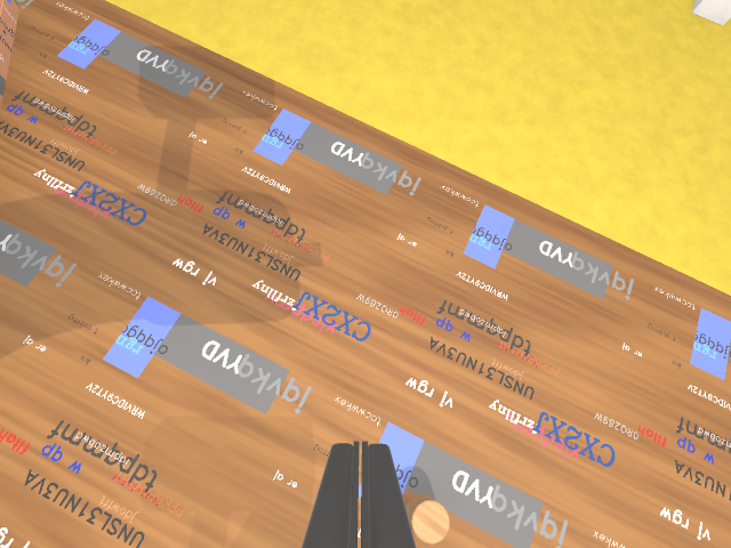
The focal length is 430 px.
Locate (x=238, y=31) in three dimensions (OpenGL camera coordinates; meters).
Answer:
(-0.444, 0.846, -1.491)

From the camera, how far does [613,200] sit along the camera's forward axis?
140.6cm

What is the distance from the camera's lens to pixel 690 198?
1439 mm

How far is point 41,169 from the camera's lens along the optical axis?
0.879 ft

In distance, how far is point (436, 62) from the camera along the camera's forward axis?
5.024ft

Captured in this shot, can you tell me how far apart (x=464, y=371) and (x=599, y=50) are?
184.7 centimetres

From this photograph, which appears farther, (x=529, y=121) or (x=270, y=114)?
(x=529, y=121)

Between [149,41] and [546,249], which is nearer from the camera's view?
[546,249]

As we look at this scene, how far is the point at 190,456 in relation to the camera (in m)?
0.223

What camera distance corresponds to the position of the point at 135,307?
0.245 metres

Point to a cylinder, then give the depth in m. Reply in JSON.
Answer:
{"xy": [427, 518], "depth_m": 0.205}

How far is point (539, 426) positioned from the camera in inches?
9.63

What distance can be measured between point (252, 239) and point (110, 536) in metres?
0.169

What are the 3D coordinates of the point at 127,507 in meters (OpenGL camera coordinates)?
(-0.118, -0.116, -0.212)

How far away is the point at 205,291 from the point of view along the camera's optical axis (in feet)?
0.827

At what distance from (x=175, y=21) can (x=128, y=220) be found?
61.71 inches

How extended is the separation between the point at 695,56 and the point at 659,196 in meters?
0.706

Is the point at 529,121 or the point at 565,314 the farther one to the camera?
the point at 529,121
